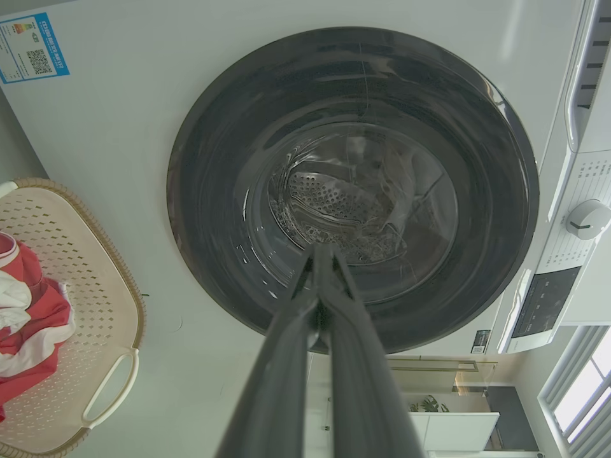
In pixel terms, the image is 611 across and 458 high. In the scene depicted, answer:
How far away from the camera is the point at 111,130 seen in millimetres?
414

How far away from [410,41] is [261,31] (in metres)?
0.16

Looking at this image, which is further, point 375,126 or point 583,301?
point 583,301

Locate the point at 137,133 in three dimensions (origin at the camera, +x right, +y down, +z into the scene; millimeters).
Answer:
(-218, -125, 412)

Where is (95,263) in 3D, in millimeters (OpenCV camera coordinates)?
(-303, 50, 450)

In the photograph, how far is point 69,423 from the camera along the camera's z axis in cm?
40.8

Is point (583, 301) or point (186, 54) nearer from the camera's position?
point (186, 54)

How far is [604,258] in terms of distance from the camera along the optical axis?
21.02 inches

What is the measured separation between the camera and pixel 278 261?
532mm

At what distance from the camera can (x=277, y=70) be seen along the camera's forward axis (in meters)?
0.35

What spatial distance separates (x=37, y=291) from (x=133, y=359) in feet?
0.55

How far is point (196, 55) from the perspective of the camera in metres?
0.36

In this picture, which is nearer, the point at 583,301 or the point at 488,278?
the point at 488,278

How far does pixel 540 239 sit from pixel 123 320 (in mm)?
676

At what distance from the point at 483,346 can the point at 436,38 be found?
554 millimetres

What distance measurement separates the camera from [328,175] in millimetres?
459

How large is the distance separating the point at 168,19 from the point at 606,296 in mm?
871

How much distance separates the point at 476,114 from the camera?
13.87 inches

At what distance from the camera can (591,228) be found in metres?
0.46

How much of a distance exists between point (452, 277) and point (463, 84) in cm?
25.8

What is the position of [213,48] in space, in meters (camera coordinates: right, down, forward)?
(-0.104, -0.205, 0.360)
